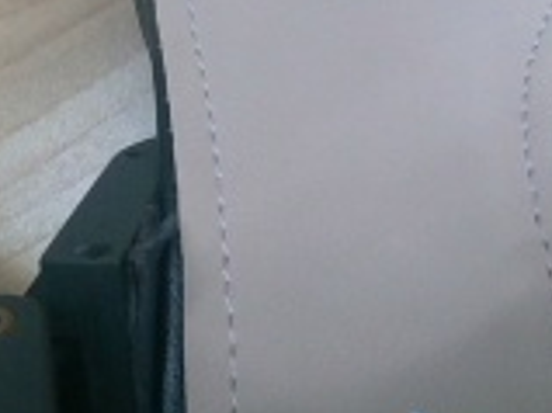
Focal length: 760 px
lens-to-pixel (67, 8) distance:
15 cm.
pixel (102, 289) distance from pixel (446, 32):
5 cm.
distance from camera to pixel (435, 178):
9 cm.
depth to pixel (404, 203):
9 cm.
